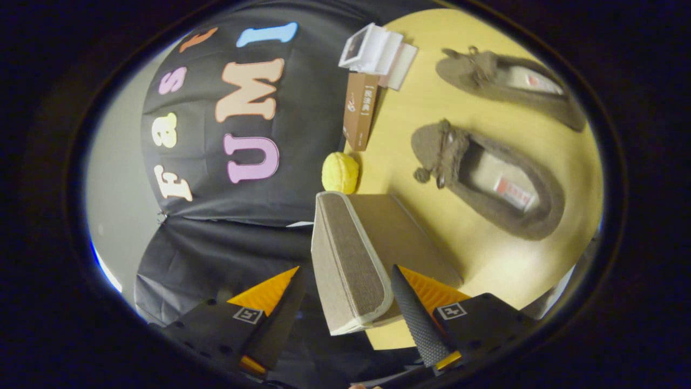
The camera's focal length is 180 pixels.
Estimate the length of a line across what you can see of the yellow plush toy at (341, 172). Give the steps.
Real size ≈ 12.6 cm
Endpoints: (322, 169), (358, 175)
Size in the image = √((358 - 322)² + (175 - 169)²) = 36 px
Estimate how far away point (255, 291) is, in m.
0.095
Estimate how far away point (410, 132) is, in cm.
33.8
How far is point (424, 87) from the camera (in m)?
0.277
